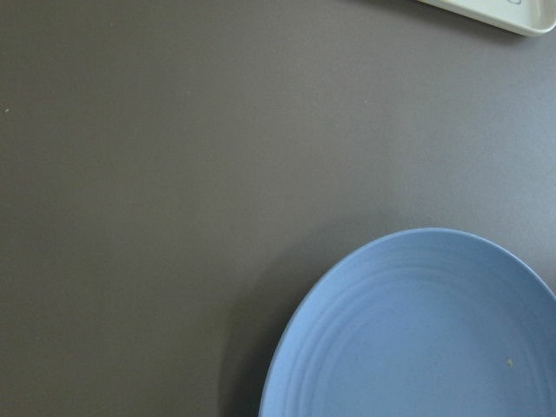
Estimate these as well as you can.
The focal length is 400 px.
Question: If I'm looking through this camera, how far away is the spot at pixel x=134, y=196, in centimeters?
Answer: 22.5 cm

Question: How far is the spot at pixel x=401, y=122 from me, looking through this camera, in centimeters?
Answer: 29.0 cm

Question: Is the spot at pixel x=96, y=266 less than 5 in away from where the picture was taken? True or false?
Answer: False

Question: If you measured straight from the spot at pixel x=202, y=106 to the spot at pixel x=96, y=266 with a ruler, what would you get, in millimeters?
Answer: 111 mm

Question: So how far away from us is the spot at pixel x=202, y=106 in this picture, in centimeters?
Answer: 24.8 cm

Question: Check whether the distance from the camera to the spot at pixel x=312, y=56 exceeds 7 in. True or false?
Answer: True

